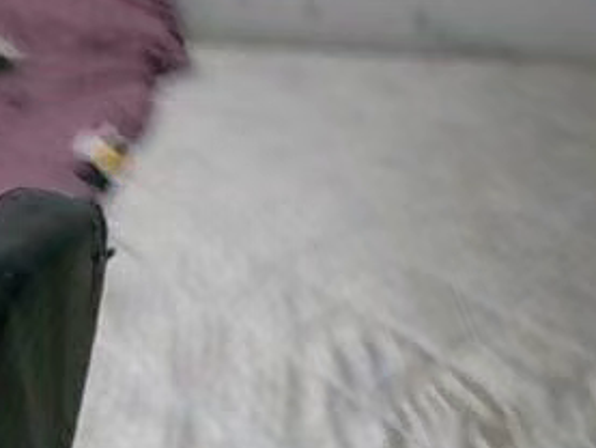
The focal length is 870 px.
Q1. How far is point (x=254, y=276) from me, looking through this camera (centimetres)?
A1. 83.8

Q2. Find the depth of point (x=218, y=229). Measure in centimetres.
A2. 91.1

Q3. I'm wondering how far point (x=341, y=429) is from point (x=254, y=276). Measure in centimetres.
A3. 21.4

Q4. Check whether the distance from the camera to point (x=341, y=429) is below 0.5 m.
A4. No.

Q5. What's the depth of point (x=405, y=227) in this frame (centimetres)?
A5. 92.4

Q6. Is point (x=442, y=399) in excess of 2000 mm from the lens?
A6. No.

